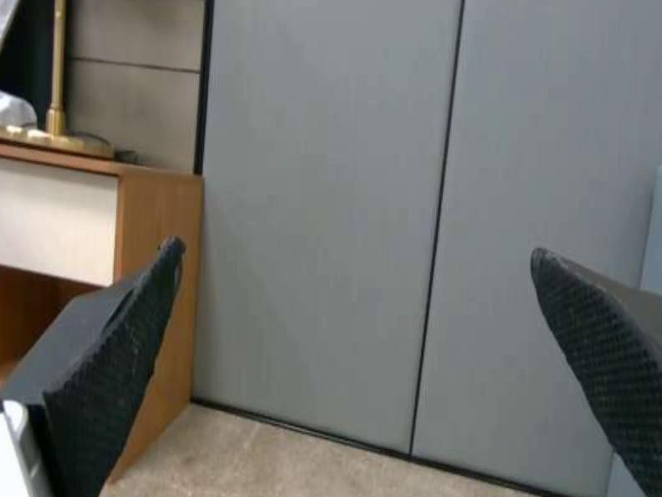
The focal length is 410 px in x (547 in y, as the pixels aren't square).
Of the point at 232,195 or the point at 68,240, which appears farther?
the point at 232,195

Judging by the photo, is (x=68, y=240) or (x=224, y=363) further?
(x=224, y=363)

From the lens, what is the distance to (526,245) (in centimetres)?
82.3

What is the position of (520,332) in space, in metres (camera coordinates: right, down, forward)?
(0.387, 0.129, 0.833)

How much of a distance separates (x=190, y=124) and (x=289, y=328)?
1.365ft

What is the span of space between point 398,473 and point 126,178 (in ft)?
2.228

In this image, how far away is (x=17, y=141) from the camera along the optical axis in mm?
733

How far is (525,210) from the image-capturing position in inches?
32.12

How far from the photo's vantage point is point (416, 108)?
2.777ft

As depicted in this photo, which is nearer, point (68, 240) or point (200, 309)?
point (68, 240)

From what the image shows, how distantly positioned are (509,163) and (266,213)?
20.29 inches

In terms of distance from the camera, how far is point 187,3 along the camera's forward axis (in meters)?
0.920

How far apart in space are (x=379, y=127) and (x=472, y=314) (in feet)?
1.151

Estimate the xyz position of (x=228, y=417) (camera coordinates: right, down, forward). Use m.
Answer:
(-0.243, 0.302, 0.957)

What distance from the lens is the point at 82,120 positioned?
0.990 m

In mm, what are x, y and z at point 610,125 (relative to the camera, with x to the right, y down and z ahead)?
(529, -174, 777)

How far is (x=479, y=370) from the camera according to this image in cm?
85.4

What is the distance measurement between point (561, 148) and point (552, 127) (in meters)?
0.035

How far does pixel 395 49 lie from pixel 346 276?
370 mm

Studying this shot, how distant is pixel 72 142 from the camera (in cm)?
77.0

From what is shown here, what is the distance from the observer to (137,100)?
0.959 metres
